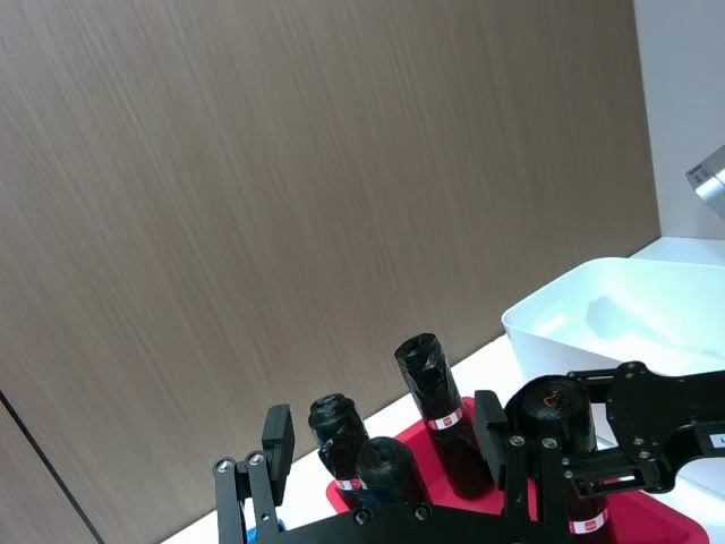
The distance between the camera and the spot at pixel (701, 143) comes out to 72 centimetres.
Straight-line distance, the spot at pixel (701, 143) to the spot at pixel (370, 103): 56 centimetres.
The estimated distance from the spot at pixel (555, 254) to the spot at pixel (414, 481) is 55 centimetres.
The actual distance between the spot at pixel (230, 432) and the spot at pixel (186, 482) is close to 7 centimetres.
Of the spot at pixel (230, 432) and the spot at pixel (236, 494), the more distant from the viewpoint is the spot at pixel (230, 432).
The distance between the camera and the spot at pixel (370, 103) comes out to 56 centimetres.
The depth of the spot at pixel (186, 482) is 52 centimetres.
